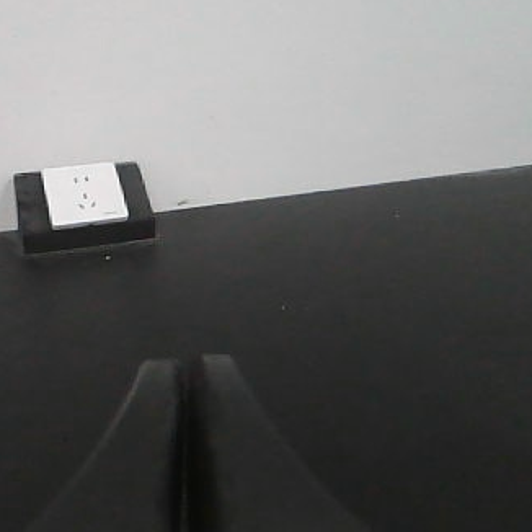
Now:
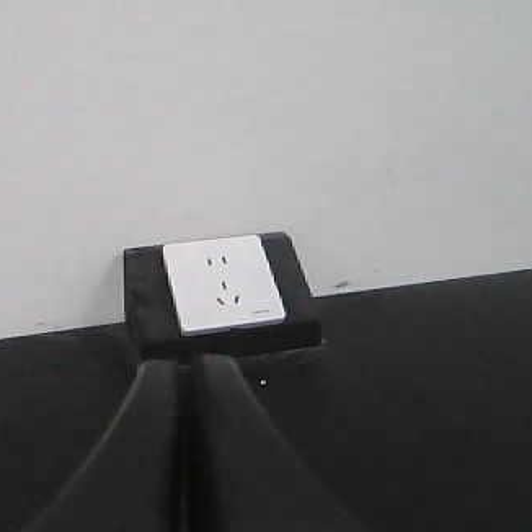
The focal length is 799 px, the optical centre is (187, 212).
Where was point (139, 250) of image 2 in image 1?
[25, 174]
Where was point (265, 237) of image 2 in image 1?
[119, 164]
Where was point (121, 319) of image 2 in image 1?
[14, 227]
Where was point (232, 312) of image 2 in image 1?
[89, 213]
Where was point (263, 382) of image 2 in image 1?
[109, 261]
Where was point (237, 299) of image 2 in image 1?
[93, 204]
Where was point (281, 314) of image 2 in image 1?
[125, 214]
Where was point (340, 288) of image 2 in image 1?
[181, 204]
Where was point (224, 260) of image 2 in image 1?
[86, 179]
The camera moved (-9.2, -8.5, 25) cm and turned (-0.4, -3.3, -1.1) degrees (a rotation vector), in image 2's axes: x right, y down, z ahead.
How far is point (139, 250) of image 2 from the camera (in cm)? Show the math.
In image 1: (25, 174)
Lens distortion: small
Corrected for the turn = (25, 174) rotated by (0.4, 3.3, 1.1) degrees = (73, 166)
Disparity in y = 166 - 250 = -84 px
Pixels from centre = 166 - 212 = -46 px
Depth = (focal length * move down - pixels from centre * move ahead) / disparity = (799 * (-8.5) - (-46) * 25) / (-84) = (-6791.5 - (-1150)) / (-84) = -5641.5 / (-84) = 67.2 cm
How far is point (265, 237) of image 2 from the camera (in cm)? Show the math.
In image 1: (119, 164)
Lens distortion: small
Corrected for the turn = (119, 164) rotated by (0.4, 3.3, 1.1) degrees = (166, 158)
Disparity in x = 166 - 265 = -99 px
Pixels from centre = 166 - 187 = -21 px
Depth = (focal length * move right - pixels from centre * move ahead) / disparity = (799 * (-9.2) - (-21) * 25) / (-99) = (-7350.8 - (-525)) / (-99) = -6825.8 / (-99) = 68.9 cm
